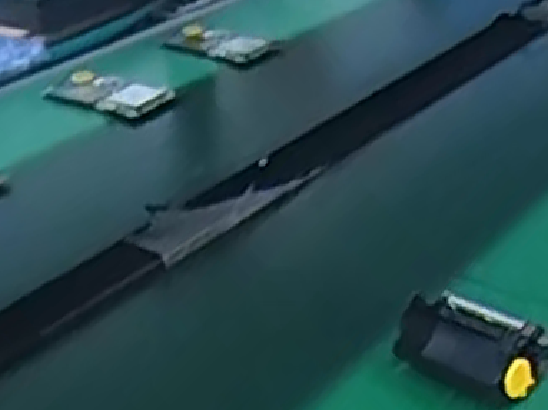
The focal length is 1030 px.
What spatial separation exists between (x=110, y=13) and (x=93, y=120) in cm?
30.1

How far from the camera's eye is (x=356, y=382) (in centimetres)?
55.8

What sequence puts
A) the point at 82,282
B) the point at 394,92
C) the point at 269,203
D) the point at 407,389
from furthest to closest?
1. the point at 394,92
2. the point at 269,203
3. the point at 82,282
4. the point at 407,389

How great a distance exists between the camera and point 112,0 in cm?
114.9

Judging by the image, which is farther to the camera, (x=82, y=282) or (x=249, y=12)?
(x=249, y=12)

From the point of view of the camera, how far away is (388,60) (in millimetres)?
1568

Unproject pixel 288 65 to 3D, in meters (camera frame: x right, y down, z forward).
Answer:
(0.022, -0.214, 1.574)

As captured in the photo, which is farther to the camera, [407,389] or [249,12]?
[249,12]

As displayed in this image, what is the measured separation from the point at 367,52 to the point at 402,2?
9.5 cm

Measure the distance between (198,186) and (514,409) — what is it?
2.531 ft

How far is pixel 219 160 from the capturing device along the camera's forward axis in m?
1.334

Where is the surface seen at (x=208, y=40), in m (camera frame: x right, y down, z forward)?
(-0.070, -0.175, 1.088)

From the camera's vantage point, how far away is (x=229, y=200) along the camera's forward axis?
73.3 cm

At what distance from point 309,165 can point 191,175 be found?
43.9 cm

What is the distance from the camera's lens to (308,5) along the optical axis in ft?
5.016

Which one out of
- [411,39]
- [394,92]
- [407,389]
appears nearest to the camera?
[407,389]

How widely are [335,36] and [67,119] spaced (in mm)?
737

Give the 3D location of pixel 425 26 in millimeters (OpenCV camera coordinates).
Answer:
(225, -265, 1536)

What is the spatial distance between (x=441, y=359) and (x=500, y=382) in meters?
0.049

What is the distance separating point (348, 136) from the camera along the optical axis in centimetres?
82.3

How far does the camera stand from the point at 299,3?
153.3cm

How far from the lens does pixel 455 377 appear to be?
55.2 cm

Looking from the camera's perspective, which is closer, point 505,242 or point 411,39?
point 505,242
